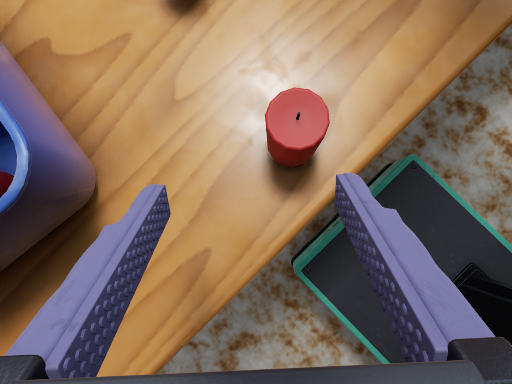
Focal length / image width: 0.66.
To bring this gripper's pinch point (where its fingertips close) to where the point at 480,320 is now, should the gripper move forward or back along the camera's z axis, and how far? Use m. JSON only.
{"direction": "back", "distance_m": 0.089}

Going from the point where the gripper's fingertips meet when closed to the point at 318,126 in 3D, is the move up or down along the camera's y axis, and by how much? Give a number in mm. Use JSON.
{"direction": "up", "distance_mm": 45}

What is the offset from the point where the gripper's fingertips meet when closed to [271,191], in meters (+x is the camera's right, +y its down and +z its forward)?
(0.016, -0.002, 0.135)

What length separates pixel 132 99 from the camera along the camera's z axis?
316mm

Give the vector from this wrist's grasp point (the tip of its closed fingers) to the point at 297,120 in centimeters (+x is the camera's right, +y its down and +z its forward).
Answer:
(3.0, -5.0, 6.5)

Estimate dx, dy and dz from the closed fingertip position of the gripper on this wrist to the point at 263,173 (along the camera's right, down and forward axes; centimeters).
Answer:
(0.9, -1.8, 13.6)

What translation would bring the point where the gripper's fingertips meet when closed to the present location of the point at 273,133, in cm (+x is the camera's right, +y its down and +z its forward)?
(1.4, -4.0, 6.3)

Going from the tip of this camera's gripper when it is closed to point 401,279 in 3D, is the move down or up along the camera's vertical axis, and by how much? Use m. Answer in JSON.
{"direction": "down", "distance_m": 0.022}

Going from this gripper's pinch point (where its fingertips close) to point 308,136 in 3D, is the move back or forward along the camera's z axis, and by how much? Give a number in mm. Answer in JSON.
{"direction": "forward", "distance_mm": 63}

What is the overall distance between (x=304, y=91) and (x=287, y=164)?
0.077 meters

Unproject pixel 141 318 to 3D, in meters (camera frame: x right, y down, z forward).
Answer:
(-0.100, 0.110, 0.301)

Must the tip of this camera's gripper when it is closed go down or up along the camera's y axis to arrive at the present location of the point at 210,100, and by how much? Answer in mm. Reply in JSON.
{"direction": "up", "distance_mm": 84}

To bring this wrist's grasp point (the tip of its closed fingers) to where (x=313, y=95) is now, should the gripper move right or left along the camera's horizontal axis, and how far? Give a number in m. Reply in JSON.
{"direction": "right", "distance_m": 0.041}

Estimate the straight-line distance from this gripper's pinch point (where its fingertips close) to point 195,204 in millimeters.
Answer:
147

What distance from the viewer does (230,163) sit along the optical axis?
30.7 centimetres

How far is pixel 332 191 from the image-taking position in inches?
11.85

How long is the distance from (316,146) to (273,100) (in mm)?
45

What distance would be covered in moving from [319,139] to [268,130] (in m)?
0.035

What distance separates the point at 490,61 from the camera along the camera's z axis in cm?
105.0

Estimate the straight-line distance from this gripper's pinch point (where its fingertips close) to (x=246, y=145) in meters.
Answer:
0.145
